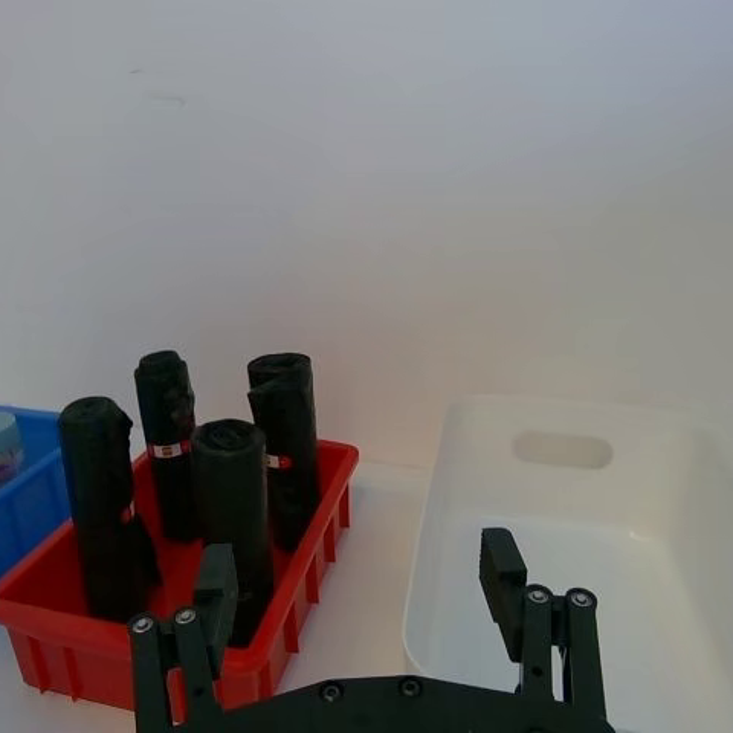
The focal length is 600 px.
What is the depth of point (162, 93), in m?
0.55
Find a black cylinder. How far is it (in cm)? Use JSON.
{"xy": [226, 446], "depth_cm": 33.4}
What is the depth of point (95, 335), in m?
0.67
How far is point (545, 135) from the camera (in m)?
0.47
